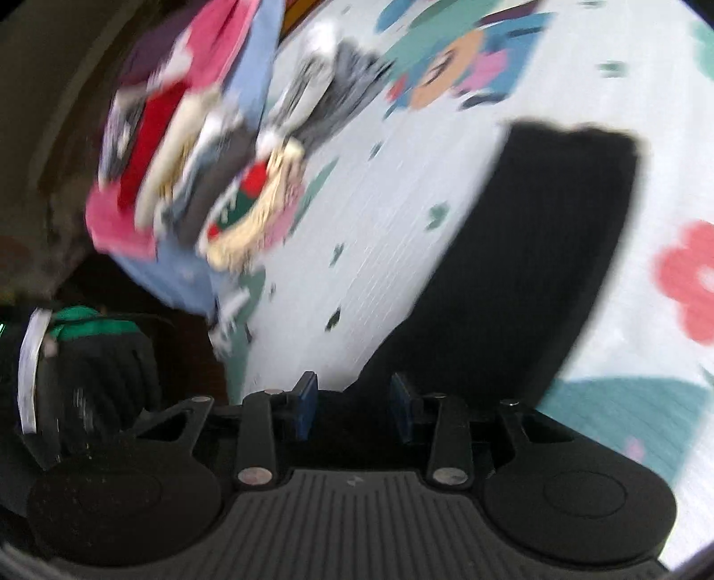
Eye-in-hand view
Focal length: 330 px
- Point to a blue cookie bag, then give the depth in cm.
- I'd need a view that shows the blue cookie bag, and this one doesn't.
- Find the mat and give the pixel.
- [379, 201]
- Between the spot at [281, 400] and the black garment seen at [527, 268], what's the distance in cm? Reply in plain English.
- Roughly 15.1 centimeters.
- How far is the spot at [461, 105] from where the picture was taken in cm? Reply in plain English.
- That's 28.8 centimeters.
